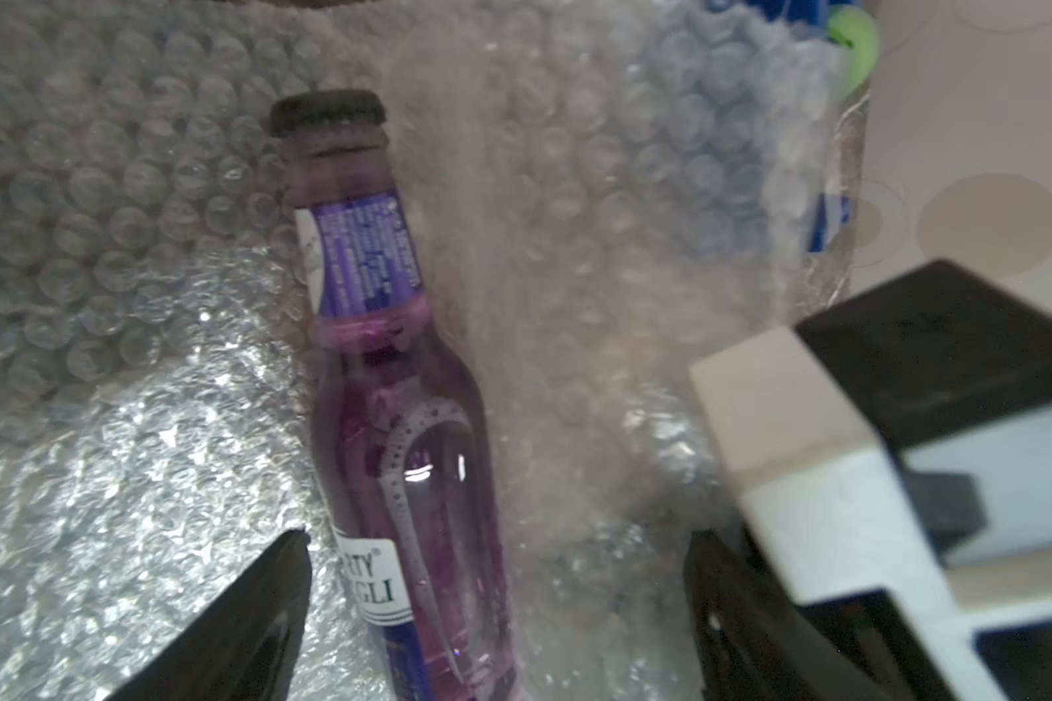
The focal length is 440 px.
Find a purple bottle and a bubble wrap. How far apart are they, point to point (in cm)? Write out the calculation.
Purple bottle: pixel (398, 414), depth ~ 11.4 cm
Bubble wrap: pixel (95, 362), depth ~ 11.5 cm
Gap across the image ~ 8.0 cm
Depth gap = 11.5 - 11.4 = 0.1 cm
Distance = sqrt(gap across the image**2 + depth gap**2) = sqrt(8.0**2 + 0.1**2) = 8.0 cm
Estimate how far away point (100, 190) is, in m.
0.110
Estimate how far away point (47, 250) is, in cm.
10.6
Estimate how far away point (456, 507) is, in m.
0.124
